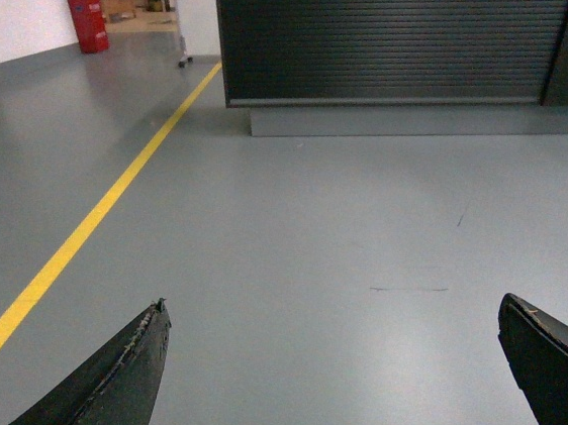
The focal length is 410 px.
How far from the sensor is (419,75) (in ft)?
5.356

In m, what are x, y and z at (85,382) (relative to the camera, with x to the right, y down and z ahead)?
(-0.036, 0.031, 0.073)

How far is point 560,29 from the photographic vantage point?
1528mm

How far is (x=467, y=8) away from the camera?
59.60 inches

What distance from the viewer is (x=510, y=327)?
3.62 inches

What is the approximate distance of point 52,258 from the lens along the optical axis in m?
1.147

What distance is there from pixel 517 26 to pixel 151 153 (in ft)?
5.128

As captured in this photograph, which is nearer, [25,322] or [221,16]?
[25,322]

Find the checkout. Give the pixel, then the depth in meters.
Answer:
(397, 34), 1.567 meters

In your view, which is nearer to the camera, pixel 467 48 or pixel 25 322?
pixel 25 322

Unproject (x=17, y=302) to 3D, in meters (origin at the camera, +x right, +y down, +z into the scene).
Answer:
(-0.644, 0.219, 0.991)

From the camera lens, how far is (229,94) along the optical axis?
1.705 m

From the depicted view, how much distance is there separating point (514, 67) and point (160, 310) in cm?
187.9

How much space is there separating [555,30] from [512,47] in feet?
0.513

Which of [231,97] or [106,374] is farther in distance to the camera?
[231,97]

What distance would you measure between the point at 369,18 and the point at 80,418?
5.602 feet

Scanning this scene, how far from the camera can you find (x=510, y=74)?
1612mm

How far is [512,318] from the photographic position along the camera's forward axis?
0.298 ft
